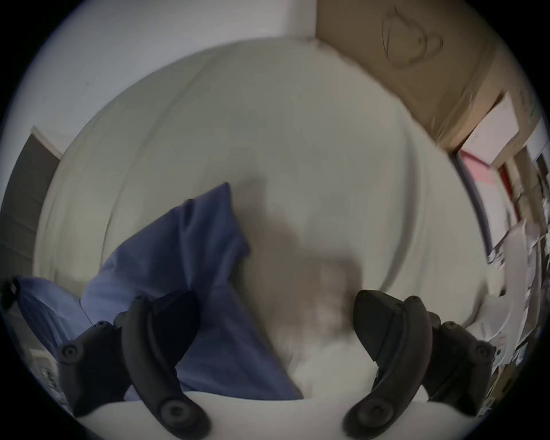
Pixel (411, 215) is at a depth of 9.2 cm.
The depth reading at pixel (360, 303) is 6.5 cm.
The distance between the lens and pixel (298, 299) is 7.9 cm.
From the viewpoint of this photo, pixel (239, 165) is 10.5 cm away.
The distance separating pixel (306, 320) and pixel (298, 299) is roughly 1.3 cm.
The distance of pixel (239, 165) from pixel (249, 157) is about 0.9 cm.
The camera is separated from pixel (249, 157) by 10.6 cm.
